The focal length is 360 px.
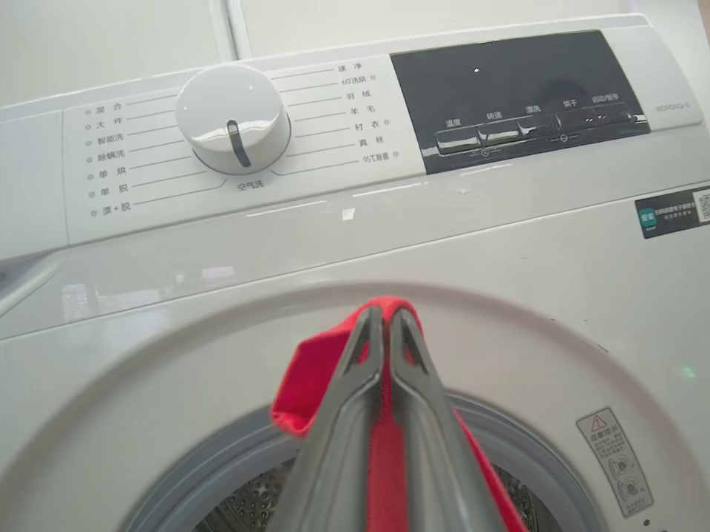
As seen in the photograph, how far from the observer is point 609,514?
195mm

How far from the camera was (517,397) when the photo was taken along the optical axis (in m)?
0.193

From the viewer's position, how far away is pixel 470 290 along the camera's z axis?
18.7 centimetres

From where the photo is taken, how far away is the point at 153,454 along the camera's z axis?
185 millimetres

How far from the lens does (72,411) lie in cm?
18.2

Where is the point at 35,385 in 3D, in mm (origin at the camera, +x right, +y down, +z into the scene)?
(-155, 58, 182)

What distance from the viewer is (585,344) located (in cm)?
18.8

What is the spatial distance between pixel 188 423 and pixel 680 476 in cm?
28.5

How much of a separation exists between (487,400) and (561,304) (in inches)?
2.65

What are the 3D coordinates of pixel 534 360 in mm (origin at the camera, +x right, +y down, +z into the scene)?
(100, 53, 190)

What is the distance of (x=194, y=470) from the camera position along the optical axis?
18.5cm

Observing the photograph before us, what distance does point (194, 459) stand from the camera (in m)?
0.186

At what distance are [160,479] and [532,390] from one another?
203 millimetres

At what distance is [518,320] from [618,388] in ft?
0.255

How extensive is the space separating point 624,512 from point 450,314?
6.73 inches

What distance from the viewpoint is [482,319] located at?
188mm

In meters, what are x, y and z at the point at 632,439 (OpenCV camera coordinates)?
(0.169, 0.106, 0.196)

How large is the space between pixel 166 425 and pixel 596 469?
24.4 centimetres
